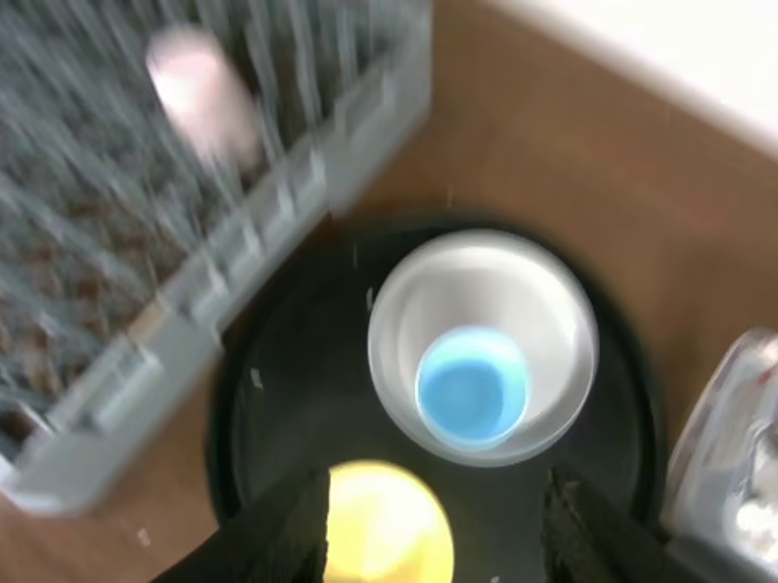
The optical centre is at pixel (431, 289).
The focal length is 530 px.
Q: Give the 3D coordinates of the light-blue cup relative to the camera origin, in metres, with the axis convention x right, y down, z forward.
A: [0.036, 0.071, 0.443]
